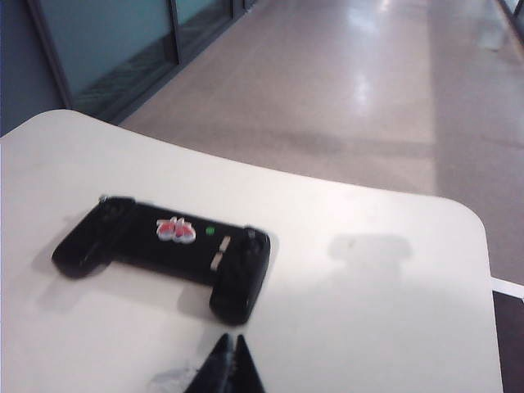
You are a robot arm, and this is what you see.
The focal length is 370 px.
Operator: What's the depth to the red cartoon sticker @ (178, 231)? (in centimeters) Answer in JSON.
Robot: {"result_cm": 42.8}
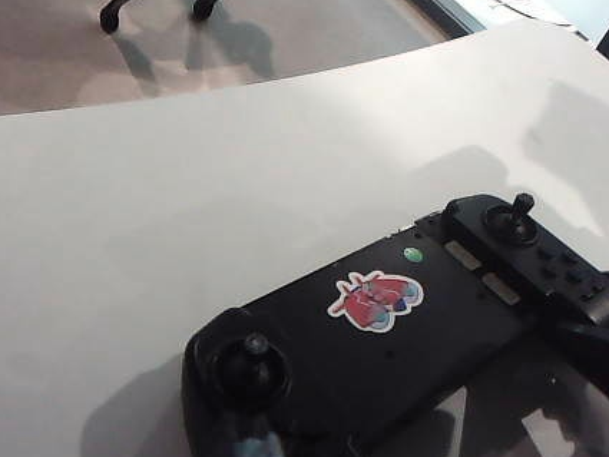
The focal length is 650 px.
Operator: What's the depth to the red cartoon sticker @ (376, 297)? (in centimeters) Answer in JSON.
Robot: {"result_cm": 32.1}
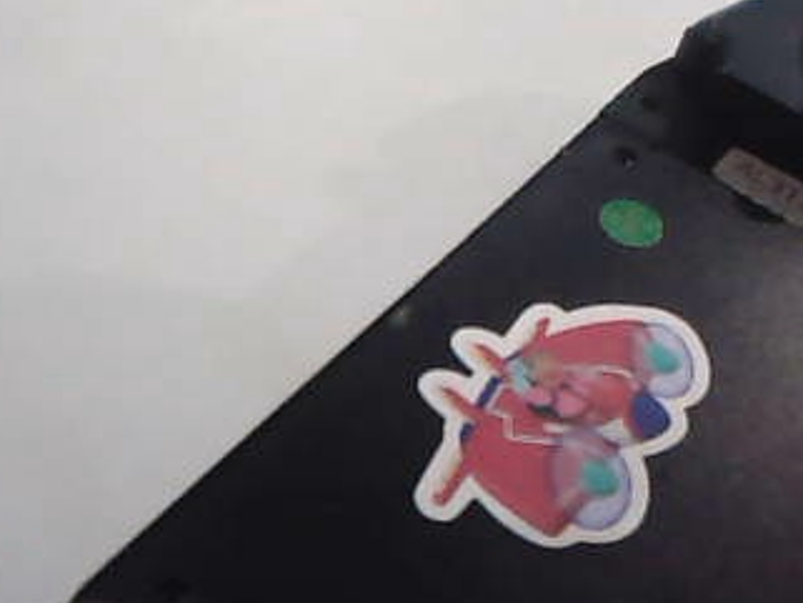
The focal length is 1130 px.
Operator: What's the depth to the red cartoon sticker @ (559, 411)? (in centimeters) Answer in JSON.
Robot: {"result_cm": 15.9}
